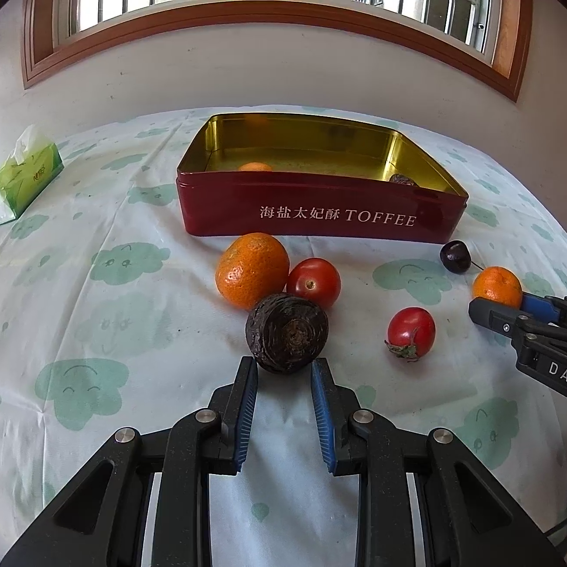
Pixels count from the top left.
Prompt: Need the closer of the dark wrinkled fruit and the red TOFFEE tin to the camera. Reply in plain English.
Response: Of the two, the dark wrinkled fruit and the red TOFFEE tin, the one nearest the camera is the dark wrinkled fruit.

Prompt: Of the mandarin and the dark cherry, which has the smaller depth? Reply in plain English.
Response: In the depth comparison of the mandarin and the dark cherry, the closer one is the mandarin.

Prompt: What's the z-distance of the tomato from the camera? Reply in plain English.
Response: The camera depth at the tomato is 5in.

